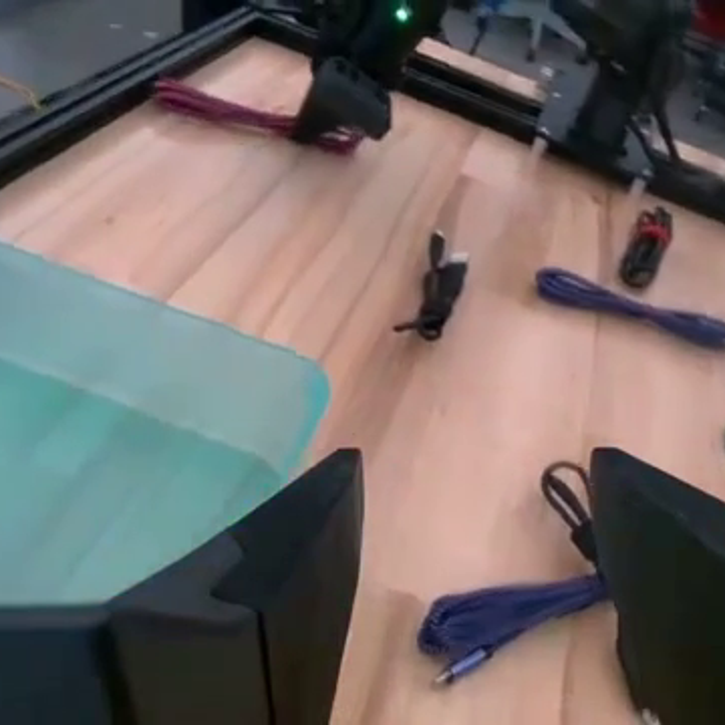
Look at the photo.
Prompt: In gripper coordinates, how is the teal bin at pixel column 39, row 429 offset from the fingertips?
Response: left by 18.5 centimetres / down by 7.1 centimetres / forward by 17.0 centimetres

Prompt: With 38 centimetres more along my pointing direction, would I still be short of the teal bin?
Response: nope

